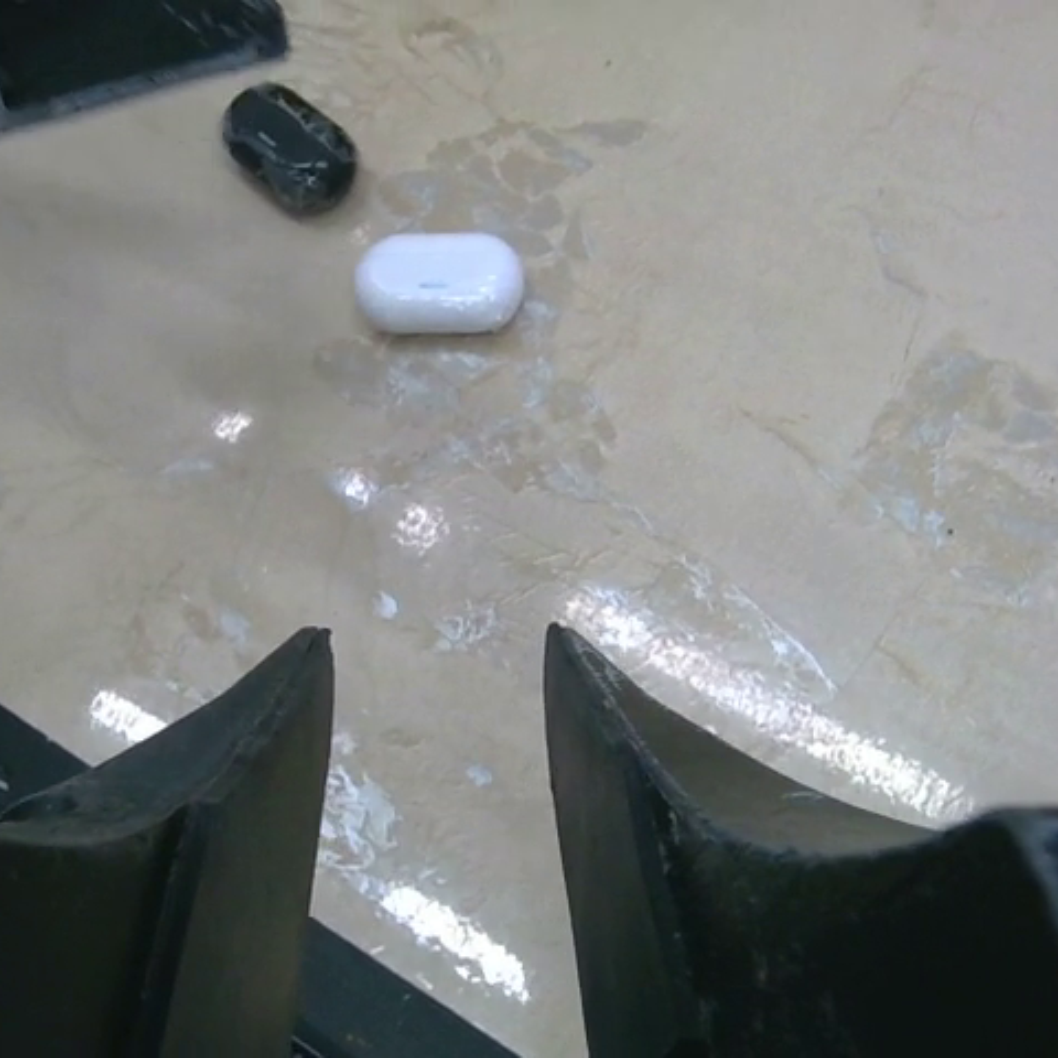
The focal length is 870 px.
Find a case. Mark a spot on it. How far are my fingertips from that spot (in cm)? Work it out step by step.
Where the fingertips would meet: pixel (434, 647), depth ≈ 14.9 cm
Case: pixel (439, 283), depth ≈ 33.2 cm
Forward = object depth - fingertip depth = 33.2 - 14.9 = 18.3 cm
Right of the fingertips ≈ 0.0 cm
Down from the fingertips ≈ -11.7 cm
Straight-line distance = √(forward² + right² + down²) = √(18.3² + 0.0² + (-11.7)²) = 21.7 cm
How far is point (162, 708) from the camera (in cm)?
32.8
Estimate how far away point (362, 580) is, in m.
0.33
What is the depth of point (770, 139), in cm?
35.3
